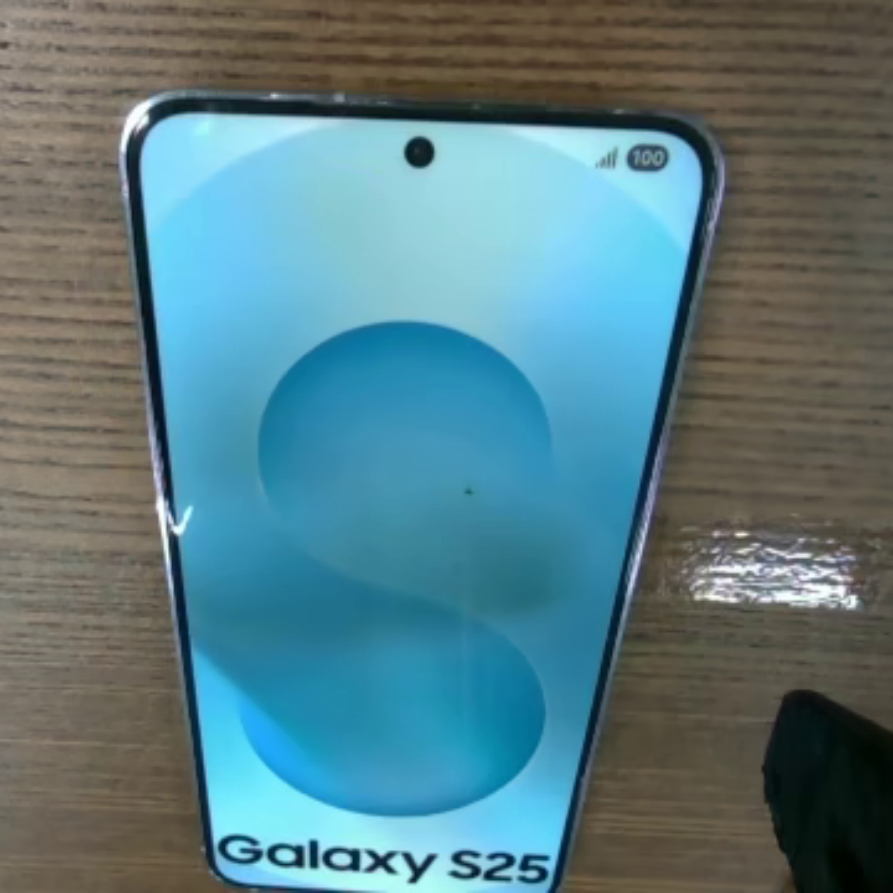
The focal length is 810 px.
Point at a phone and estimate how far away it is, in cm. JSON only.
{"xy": [417, 264], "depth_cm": 10.0}
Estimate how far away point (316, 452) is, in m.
0.11
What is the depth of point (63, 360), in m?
0.12
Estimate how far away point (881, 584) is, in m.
0.13
